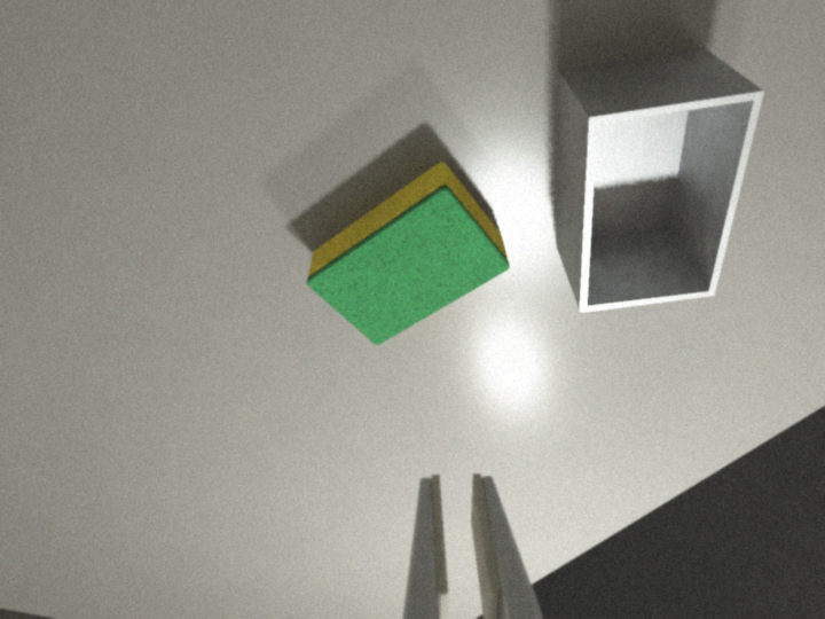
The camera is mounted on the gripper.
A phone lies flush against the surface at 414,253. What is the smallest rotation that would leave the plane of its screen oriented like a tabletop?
about 0 degrees
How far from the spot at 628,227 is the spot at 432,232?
about 13.6 centimeters
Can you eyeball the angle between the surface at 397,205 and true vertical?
about 0 degrees
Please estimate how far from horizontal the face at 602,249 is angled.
about 90 degrees
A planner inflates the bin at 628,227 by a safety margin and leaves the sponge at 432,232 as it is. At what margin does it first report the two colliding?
about 3.6 centimeters
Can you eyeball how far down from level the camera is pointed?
about 50 degrees
